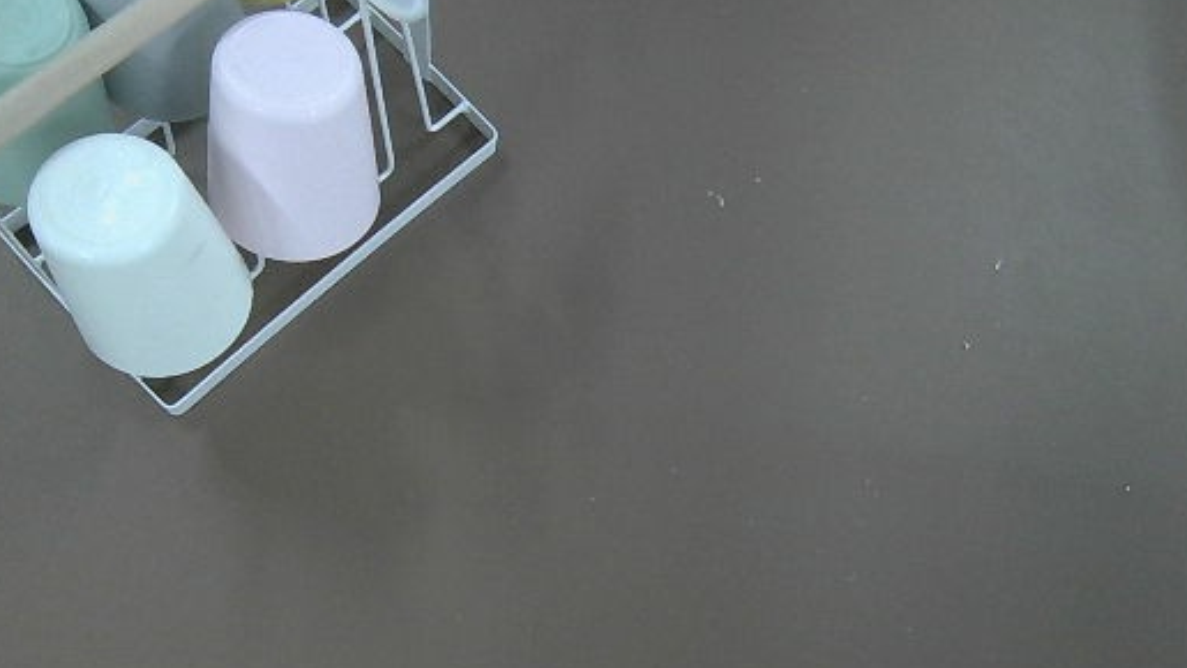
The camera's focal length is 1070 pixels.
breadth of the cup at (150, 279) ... 6.5 centimetres.
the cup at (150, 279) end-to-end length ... 10.3 centimetres.
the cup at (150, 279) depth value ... 40.8 centimetres.
